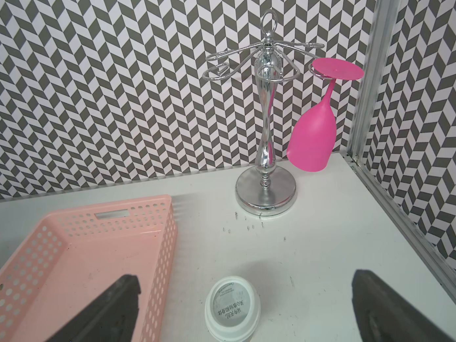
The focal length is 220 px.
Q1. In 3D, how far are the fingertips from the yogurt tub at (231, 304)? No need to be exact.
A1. 25 cm.

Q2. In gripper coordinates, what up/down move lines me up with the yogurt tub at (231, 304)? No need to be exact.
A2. Down 22 cm.

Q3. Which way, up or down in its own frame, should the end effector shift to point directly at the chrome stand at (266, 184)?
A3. Down.

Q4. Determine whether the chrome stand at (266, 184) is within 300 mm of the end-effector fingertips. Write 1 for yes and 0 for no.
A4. 0

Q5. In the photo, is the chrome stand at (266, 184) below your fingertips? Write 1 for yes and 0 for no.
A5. 0.

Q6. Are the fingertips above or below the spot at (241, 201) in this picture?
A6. Below.

